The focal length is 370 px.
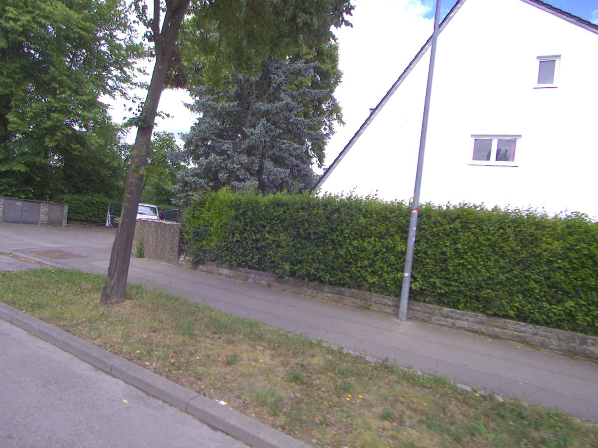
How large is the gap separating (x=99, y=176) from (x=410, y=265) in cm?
2066

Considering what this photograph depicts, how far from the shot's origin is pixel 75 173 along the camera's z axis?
2001 cm

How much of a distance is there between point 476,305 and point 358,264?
213cm

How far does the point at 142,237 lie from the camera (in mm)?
10611

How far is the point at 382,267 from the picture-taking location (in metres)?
7.15

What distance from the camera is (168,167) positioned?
85.2ft

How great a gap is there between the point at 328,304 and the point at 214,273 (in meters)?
3.28

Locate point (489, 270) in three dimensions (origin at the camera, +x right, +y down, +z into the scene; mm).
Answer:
(3197, 757, 6303)

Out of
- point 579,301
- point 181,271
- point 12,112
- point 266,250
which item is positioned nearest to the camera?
point 579,301

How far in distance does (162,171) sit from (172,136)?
358 cm

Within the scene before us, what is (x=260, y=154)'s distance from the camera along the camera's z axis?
684 inches

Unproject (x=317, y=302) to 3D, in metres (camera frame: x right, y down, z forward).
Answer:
(0.37, 1.53, 7.49)

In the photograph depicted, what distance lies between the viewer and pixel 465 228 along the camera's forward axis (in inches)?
261

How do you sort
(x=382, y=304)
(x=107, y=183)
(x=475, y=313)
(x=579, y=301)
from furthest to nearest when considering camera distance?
(x=107, y=183) > (x=382, y=304) > (x=475, y=313) > (x=579, y=301)

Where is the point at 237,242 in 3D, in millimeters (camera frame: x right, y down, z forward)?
(-1505, 444, 8896)

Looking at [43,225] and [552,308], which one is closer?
[552,308]

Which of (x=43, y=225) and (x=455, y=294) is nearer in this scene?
(x=455, y=294)

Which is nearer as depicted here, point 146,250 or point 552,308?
point 552,308

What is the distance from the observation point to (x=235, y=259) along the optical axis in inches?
350

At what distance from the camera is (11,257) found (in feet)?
30.7

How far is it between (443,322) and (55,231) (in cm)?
1639

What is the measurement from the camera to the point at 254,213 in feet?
29.0

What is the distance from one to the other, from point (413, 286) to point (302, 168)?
12.5 m
